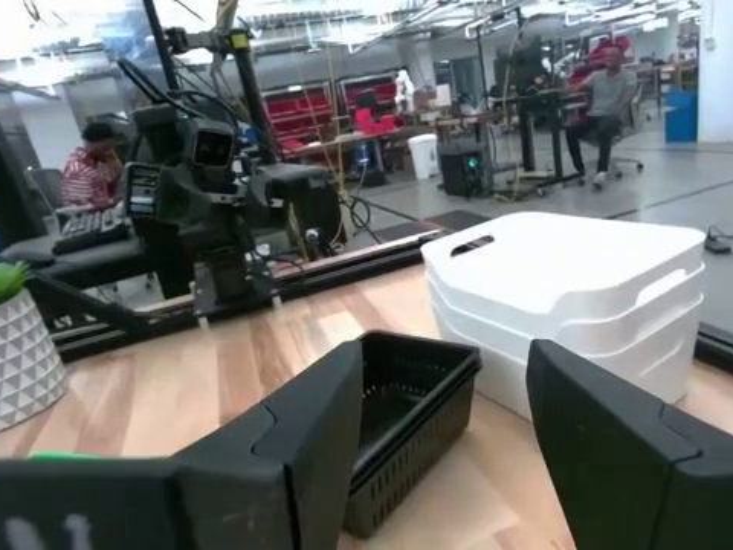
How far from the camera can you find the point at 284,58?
13.971 feet

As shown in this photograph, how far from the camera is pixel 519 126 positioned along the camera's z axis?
431.9 cm

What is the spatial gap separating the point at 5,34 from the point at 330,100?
7.799 feet

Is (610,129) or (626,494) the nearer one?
(626,494)

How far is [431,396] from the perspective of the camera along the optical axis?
345mm

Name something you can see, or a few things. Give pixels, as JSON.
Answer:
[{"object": "person", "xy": [93, 165]}]

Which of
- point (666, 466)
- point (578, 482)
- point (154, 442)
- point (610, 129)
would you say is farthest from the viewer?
point (610, 129)

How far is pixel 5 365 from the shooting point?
552mm

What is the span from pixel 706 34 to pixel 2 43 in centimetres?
572.9

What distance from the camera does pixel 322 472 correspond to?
0.071 meters

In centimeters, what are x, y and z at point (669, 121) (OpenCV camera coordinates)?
(300.6, -152.3, 469.3)

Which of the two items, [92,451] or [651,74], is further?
[651,74]

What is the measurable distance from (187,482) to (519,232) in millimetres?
487

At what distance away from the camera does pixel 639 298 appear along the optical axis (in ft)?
1.094

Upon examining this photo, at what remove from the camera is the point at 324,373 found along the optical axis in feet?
0.285

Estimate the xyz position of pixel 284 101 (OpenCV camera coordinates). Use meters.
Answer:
(-0.642, -1.381, 3.998)

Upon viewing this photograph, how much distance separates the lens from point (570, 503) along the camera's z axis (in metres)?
0.083

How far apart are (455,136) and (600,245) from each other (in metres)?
4.232
